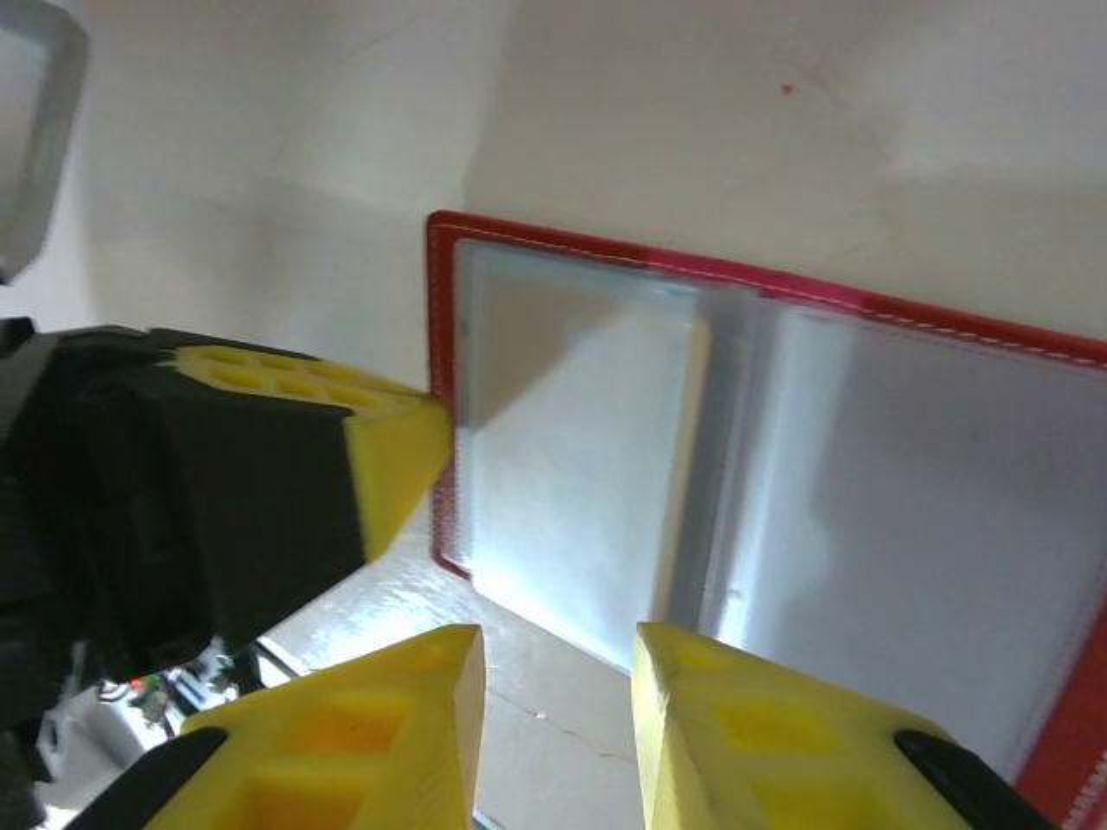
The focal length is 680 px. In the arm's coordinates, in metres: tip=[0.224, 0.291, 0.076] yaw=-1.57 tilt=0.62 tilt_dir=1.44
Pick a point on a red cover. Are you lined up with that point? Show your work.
Red cover: at (1062, 778)
Where the gripper would land if lowered vertically: (716, 501)
Error right in the image ~ 0.065 m
Error up in the image ~ -0.032 m
Image right, in the arm's axes = (cos(yaw), sin(yaw)) = (cos(-1.57), sin(-1.57)) = (0.001, -1.000)
Image up, in the arm's axes = (-sin(yaw), cos(yaw)) = (1.000, 0.001)
Move = error right * image right + error up * image up = 0.065 * (0.001, -1.000) + (-0.032) * (1.000, 0.001) = (-0.032, -0.065) m
New position = tip + move = (0.224, 0.291) + (-0.032, -0.065) = (0.192, 0.226) m
Length of the move = sqrt((-0.032)**2 + (-0.065)**2) = 0.072 m
Lined up (within 0.02 m)? 0.072 >= 0.02, so no
